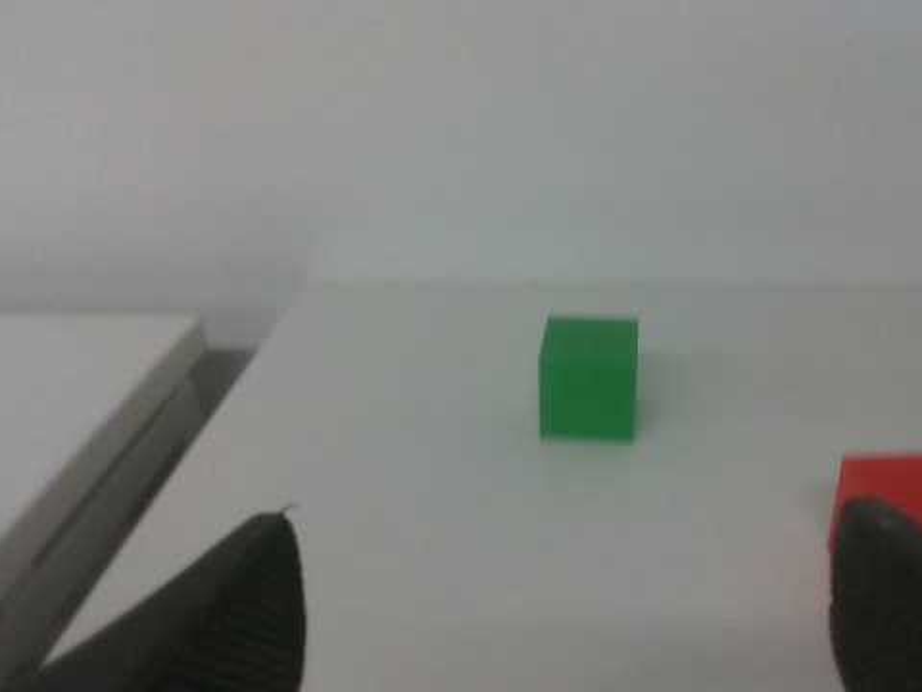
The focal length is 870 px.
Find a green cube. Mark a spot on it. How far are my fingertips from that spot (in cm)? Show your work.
Where the fingertips would meet: pixel (566, 573), depth ≈ 11.9 cm
Green cube: pixel (586, 358), depth ≈ 45.5 cm
Ahead = object depth - fingertip depth = 45.5 - 11.9 = 33.6 cm
Right of the fingertips ≈ 2.2 cm
Down from the fingertips ≈ -2.5 cm
Total distance = √(ahead² + right² + down²) = √(33.6² + 2.2² + (-2.5)²) = 33.8 cm
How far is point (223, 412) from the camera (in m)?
0.511
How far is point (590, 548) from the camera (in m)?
0.397
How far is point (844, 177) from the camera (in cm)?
61.5
